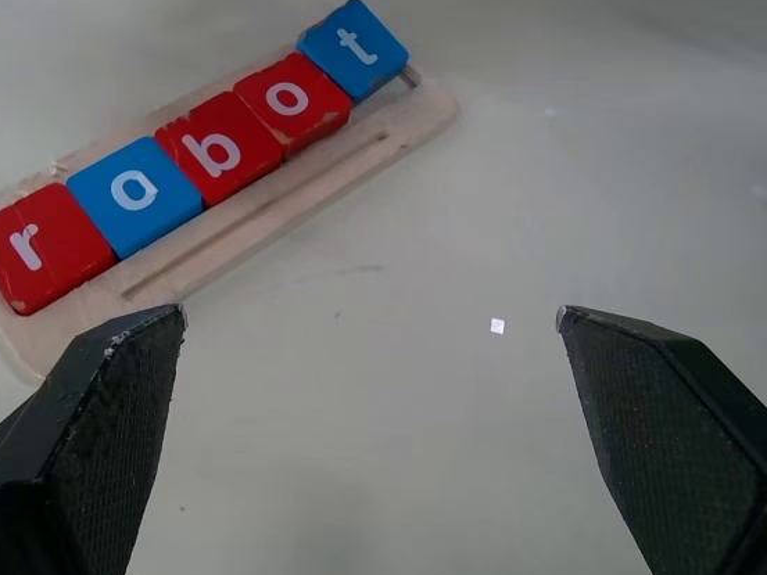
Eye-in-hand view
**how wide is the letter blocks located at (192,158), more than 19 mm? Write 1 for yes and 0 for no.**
1

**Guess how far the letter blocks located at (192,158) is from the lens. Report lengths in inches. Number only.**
6.6

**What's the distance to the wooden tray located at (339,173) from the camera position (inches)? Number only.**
7.2

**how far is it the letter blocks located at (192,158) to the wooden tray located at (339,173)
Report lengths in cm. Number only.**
4.8

